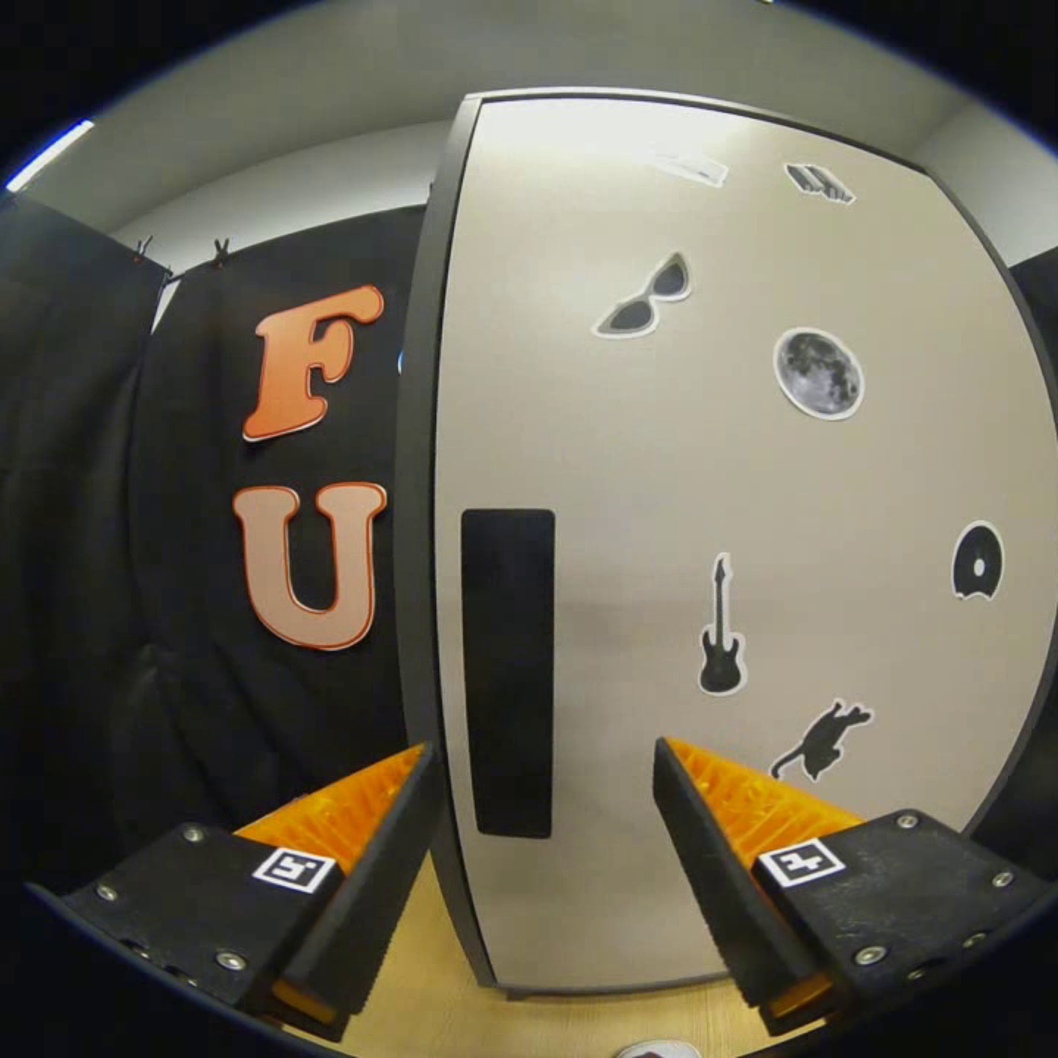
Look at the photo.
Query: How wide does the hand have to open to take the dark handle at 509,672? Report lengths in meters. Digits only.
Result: 0.039
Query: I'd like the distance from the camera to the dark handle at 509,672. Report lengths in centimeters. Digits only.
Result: 20.0
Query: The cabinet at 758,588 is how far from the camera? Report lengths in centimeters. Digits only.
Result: 19.3
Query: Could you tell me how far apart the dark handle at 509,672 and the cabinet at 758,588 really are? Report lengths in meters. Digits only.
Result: 0.115
